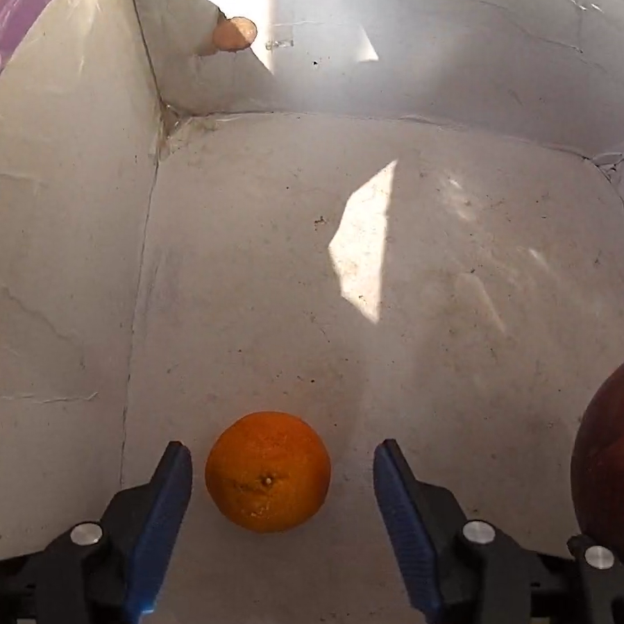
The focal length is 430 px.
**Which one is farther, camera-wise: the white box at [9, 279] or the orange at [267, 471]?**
It's the orange.

